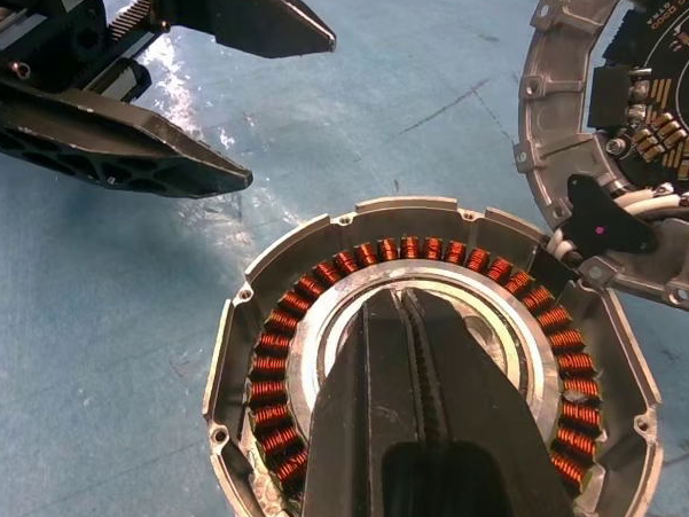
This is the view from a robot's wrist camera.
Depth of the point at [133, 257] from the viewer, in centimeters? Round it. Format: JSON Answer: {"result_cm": 17}
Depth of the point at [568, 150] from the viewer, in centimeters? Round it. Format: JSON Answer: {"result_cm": 11}
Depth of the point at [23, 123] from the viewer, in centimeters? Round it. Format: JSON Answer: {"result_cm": 12}
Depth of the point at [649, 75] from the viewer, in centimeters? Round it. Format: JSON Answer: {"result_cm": 10}
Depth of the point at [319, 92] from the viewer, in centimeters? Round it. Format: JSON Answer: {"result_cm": 23}
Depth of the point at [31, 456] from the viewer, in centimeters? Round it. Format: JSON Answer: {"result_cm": 13}
